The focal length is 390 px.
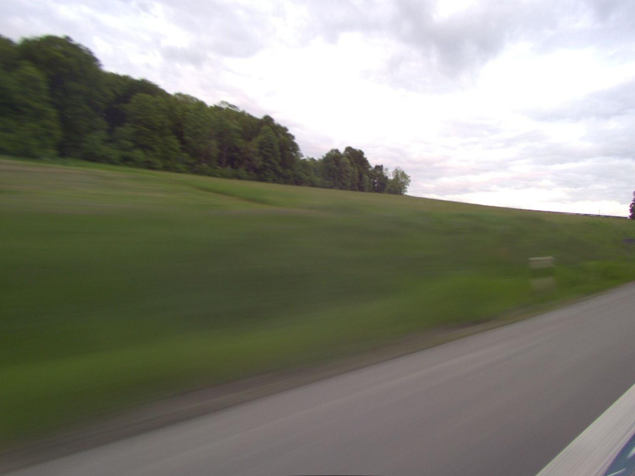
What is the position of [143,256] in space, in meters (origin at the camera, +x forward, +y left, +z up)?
(6.44, 2.78, -0.29)

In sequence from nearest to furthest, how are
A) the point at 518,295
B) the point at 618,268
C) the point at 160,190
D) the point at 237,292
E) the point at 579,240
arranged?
1. the point at 237,292
2. the point at 518,295
3. the point at 618,268
4. the point at 579,240
5. the point at 160,190

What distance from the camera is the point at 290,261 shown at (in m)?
7.64

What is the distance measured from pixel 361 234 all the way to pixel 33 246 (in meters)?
7.35

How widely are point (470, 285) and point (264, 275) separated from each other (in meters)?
4.17

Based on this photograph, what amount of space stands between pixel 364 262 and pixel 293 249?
5.38 feet

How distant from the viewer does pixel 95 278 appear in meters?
5.48

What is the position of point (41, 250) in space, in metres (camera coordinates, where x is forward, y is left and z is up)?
(5.84, 3.94, -0.18)

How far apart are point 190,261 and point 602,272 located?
12835mm

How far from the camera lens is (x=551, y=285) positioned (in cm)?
997

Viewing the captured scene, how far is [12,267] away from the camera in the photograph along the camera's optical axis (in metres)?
5.40

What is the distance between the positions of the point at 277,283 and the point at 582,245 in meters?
16.5

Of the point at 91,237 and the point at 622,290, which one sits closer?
the point at 91,237

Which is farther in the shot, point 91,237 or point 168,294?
point 91,237

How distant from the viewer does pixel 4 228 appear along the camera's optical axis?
634 centimetres

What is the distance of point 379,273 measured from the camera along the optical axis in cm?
832

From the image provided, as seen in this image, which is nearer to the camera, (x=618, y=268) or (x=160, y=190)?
(x=618, y=268)

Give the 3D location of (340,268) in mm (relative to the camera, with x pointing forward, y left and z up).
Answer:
(8104, -479, -599)

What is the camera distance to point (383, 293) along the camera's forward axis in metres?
7.93

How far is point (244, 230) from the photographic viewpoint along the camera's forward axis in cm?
875

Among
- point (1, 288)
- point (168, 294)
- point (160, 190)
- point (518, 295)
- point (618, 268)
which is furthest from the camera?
point (160, 190)

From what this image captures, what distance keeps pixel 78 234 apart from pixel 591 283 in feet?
39.6

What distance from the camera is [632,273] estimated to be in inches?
514
